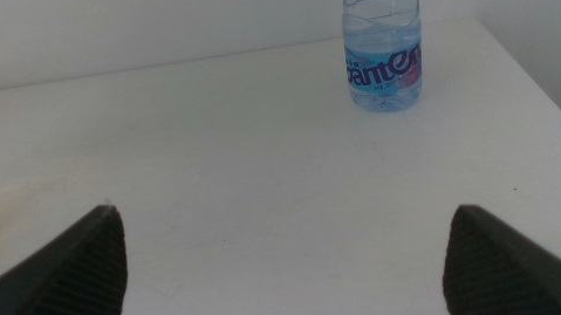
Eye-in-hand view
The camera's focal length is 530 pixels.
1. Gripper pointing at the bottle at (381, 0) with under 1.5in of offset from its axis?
no
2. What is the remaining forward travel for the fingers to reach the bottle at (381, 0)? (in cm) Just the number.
33.0
